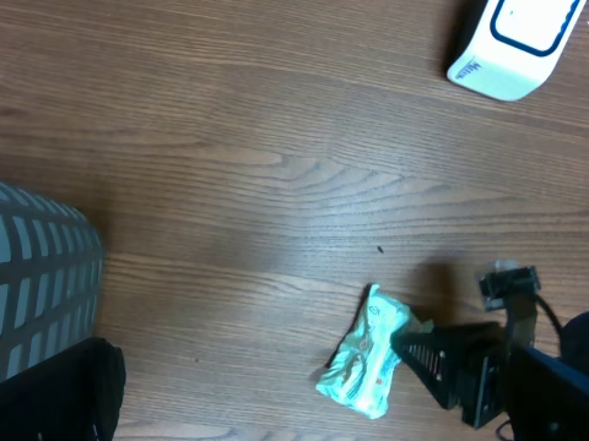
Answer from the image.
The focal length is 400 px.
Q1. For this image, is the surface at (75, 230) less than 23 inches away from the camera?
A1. Yes

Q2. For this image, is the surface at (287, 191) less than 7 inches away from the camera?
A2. No

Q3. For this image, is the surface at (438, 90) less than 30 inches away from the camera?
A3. Yes

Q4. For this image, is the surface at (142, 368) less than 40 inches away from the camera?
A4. Yes

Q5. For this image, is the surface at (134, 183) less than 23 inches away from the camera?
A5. Yes

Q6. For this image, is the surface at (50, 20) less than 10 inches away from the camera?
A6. No

